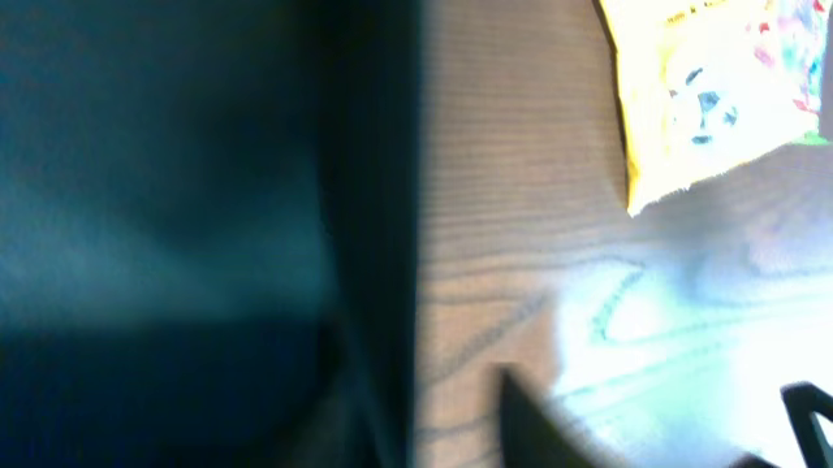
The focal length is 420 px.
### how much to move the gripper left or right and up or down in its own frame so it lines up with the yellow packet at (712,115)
Move the gripper 0.157 m right and 0.031 m up.

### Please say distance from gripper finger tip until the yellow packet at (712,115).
It measures 0.226 m.

